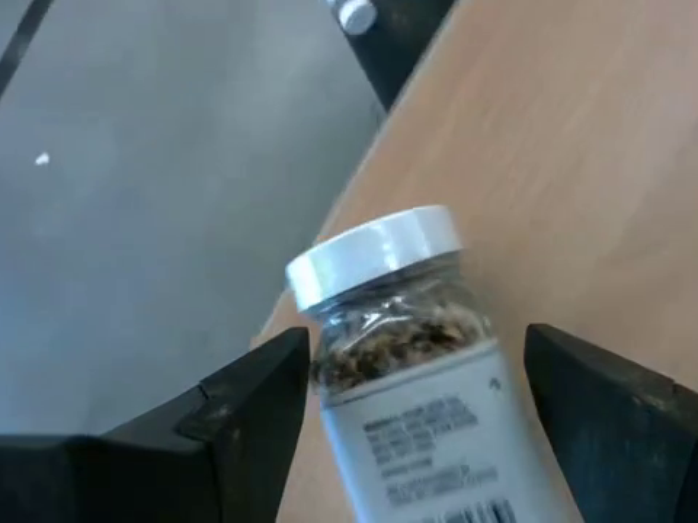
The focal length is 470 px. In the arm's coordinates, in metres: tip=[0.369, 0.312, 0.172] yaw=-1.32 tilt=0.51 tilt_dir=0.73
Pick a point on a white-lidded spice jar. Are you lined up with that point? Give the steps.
White-lidded spice jar: at (402, 356)
Where the gripper would land: (413, 347)
Offset right in the image ≈ 0.002 m
Offset up in the image ≈ 0.000 m
Image right, in the arm's axes = (cos(yaw), sin(yaw)) = (cos(-1.32), sin(-1.32)) = (0.248, -0.969)
Image up, in the arm's axes = (-sin(yaw), cos(yaw)) = (0.969, 0.248)
Move = offset right * image right + offset up * image up = 0.002 * (0.248, -0.969) + 0.000 * (0.969, 0.248) = (0.000, -0.002) m
Target = tip + move = (0.369, 0.312) + (0.000, -0.002) = (0.369, 0.310) m
Length of the move = sqrt(0.000^2 + (-0.002)^2) = 0.002 m
Lined up (within 0.02 m)? 0.002 < 0.02, so yes
